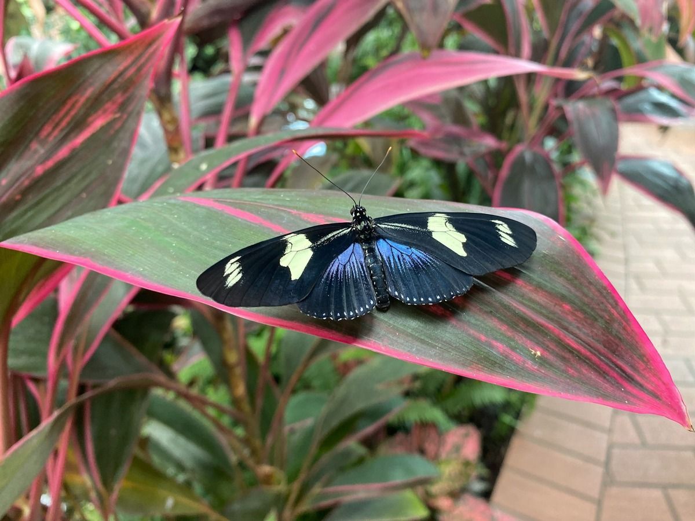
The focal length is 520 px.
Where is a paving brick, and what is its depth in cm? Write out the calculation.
Location: (555, 466)
Endpoints: (508, 448), (600, 484)
Span in pixels = √((600 - 508)² + (484 - 448)²) = 99 px
Actual span ≈ 17.0 cm
Depth = focal length × actual span / span in pixels = 520 × 17.0 / 99 = 89.3 cm
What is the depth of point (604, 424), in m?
0.98
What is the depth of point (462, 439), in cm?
86.7
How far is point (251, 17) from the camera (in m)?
0.55
